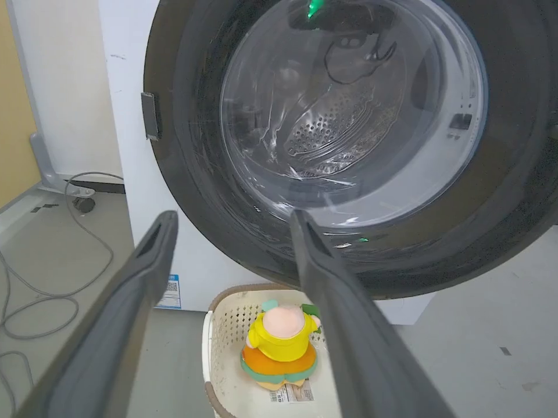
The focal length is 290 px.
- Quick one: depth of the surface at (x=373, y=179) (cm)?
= 49
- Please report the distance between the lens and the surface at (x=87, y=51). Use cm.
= 76
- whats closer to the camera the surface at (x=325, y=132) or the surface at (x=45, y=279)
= surface at (x=325, y=132)
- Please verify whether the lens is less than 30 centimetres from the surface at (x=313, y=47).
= No.
